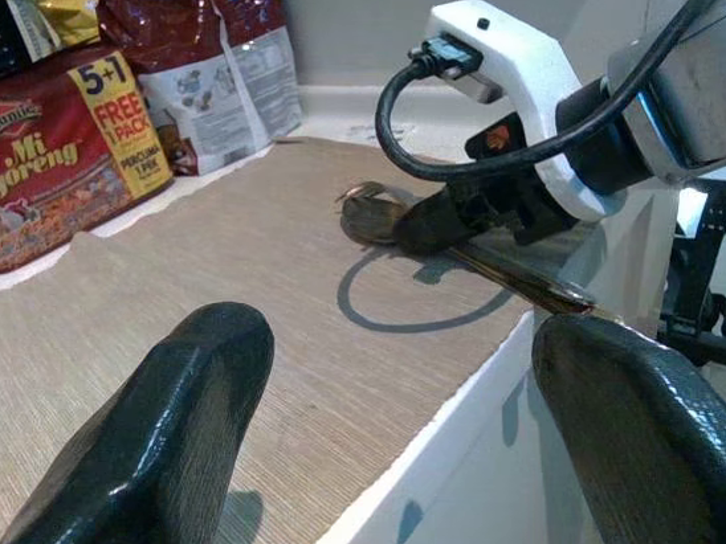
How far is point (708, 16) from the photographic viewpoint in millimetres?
180

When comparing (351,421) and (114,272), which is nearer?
(351,421)

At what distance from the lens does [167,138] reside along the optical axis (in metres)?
0.50

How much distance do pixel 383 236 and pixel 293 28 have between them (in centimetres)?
32.7

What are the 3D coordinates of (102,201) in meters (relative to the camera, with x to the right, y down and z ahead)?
(-0.217, -0.058, 0.446)

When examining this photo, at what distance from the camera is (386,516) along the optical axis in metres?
0.19

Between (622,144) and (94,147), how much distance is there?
39.1cm

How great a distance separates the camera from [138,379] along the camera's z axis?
2.74 inches

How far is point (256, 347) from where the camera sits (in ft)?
0.31

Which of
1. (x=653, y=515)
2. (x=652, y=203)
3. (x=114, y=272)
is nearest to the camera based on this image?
(x=653, y=515)

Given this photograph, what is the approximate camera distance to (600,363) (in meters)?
0.08

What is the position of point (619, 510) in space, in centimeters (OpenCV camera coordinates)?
(3.6, 3.3, 7.4)

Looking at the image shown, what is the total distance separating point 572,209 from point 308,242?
17.3 cm

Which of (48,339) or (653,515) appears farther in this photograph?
(48,339)

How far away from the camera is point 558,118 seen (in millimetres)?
229

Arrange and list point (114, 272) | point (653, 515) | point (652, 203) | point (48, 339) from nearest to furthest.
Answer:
point (653, 515) → point (48, 339) → point (114, 272) → point (652, 203)

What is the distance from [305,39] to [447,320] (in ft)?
1.31

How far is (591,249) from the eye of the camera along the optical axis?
0.31m

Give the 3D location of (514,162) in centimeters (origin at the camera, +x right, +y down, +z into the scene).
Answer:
(5.7, -4.1, 20.4)

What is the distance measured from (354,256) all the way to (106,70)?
0.899 feet

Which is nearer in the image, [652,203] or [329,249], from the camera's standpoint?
[329,249]

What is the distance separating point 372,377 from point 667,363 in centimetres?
17.4

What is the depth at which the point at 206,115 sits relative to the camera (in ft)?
1.59
